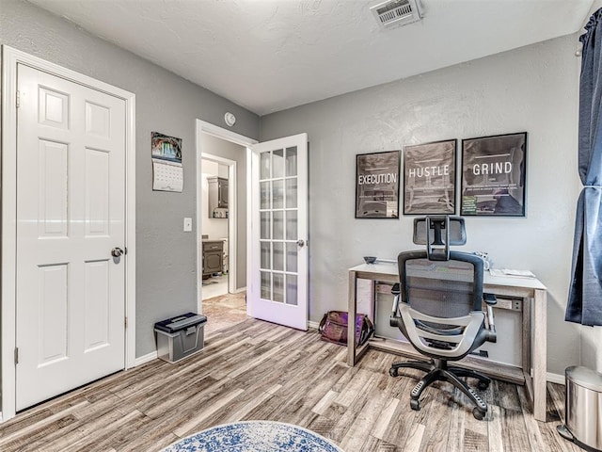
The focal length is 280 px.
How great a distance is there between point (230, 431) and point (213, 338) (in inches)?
57.6

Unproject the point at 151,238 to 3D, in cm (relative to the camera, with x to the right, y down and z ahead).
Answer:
(-131, 11, 250)

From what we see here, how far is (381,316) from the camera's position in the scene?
2.91 meters

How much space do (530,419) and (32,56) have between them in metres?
3.87

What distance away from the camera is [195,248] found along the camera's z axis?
2.87 metres

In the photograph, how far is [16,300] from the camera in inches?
69.7

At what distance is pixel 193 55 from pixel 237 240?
288 cm

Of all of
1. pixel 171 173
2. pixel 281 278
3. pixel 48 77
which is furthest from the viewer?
pixel 281 278

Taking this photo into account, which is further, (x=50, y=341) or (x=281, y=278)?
(x=281, y=278)

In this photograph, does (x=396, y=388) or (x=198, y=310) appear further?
(x=198, y=310)

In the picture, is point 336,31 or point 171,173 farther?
point 171,173

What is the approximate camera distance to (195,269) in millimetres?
2863

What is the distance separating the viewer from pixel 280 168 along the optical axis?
342 centimetres

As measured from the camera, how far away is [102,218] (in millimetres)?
2176

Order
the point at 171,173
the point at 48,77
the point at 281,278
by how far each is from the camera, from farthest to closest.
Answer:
the point at 281,278 > the point at 171,173 > the point at 48,77

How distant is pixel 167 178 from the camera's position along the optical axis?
2.60m

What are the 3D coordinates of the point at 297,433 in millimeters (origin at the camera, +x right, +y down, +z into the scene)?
(-19, 1175, 1610)

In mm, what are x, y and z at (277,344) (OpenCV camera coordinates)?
(-231, 1185, 2854)

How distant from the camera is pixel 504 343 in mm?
2350

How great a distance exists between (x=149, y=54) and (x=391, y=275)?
270cm

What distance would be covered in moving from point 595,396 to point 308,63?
2939 mm

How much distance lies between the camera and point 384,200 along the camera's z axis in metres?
2.86

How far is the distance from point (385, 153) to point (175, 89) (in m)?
2.11
